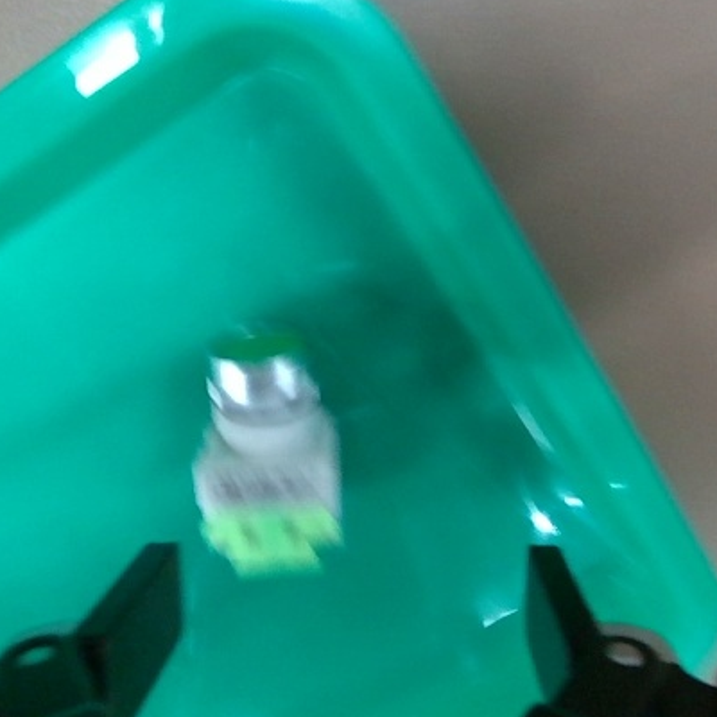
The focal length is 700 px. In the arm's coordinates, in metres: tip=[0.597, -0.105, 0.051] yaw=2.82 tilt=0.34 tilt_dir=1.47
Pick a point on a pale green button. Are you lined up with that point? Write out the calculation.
Pale green button: pixel (264, 452)
Going straight down, the gripper lands at: (349, 427)
Gap right in the picture ≈ -0.022 m
Gap up in the picture ≈ 0.010 m (measured in the arm's xy plane; from this camera angle, the point appears below the landing spot)
Picture right, in the arm's axes = (cos(yaw), sin(yaw)) = (cos(2.82), sin(2.82)) = (-0.949, 0.316)
Picture up, in the arm's axes = (-sin(yaw), cos(yaw)) = (-0.316, -0.949)
Move = gap right × picture right + gap up × picture up = -0.022 × (-0.949, 0.316) + 0.010 × (-0.316, -0.949) = (0.018, -0.016) m
New position = tip + move = (0.597, -0.105) + (0.018, -0.016) = (0.615, -0.121) m
Length of the move = √(0.018² + (-0.016)²) = 0.024 m
Lined up (within 0.02 m)? 0.024 ≥ 0.02, so no
